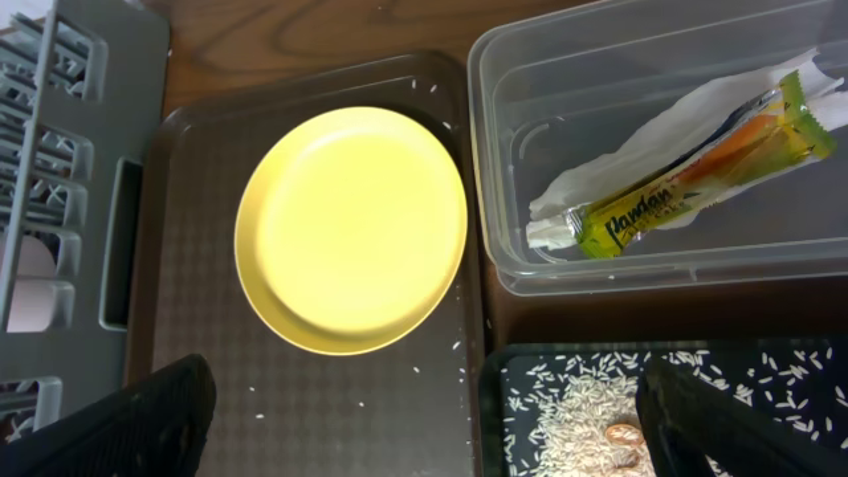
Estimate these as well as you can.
How far are you from the plate @ <351, 220>? Measure from the fingertips. I need it in cm. A rough figure will do. Format: JSON
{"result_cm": 25}
Ignoring left-right and up-down, how far ahead of the fingers along the tool axis is the dish rack @ <84, 57> in cm? A rough figure will do. Format: JSON
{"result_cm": 32}
How far must the end effector travel sideways and vertically to aim directly at the dish rack @ <84, 57> in cm? A rough figure will do. Format: JSON Count left and up as positive.
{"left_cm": 29, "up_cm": 6}
